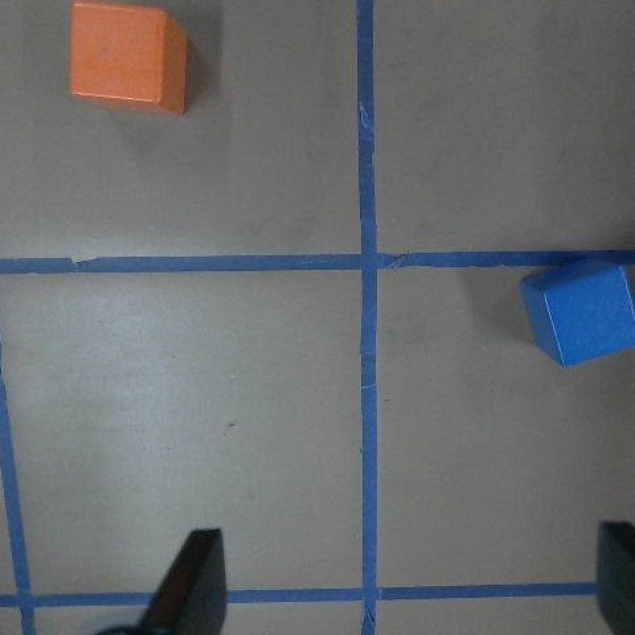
the blue block real width ... 6.3 centimeters.
